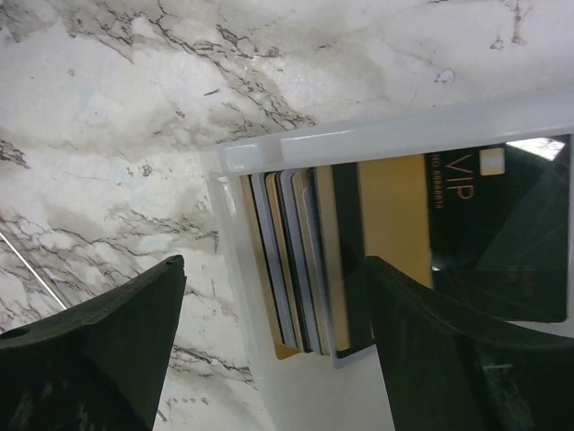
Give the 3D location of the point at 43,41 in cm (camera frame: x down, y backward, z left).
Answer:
(-10.6, -21.8, 14.8)

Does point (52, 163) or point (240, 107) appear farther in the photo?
point (52, 163)

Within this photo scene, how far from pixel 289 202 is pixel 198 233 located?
0.298 feet

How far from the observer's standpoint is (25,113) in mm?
240

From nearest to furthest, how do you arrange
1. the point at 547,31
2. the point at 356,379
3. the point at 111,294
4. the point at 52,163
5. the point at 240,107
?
the point at 111,294
the point at 547,31
the point at 240,107
the point at 356,379
the point at 52,163

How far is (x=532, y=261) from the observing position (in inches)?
5.67

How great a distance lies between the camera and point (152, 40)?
0.19 m

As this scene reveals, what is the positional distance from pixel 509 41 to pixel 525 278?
95 millimetres

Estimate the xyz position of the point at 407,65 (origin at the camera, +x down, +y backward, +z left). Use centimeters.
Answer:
(-6.5, -15.6, -5.2)

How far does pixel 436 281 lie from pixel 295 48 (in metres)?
0.12

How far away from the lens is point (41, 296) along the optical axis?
0.29 meters

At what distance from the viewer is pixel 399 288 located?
0.11m

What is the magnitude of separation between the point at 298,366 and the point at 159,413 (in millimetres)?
137

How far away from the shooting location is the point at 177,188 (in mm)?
215

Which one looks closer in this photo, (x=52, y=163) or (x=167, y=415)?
(x=52, y=163)

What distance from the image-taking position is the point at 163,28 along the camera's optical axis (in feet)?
0.62

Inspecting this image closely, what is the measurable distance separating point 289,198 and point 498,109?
3.64 inches

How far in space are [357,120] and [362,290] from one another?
0.08m

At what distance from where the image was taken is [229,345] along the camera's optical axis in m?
0.23

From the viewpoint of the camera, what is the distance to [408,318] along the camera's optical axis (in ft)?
0.31

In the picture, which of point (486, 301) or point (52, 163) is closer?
point (486, 301)

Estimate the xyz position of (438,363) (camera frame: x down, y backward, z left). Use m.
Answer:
(0.032, -0.077, -0.032)

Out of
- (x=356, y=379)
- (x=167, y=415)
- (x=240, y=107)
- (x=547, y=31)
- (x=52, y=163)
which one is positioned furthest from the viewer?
(x=167, y=415)
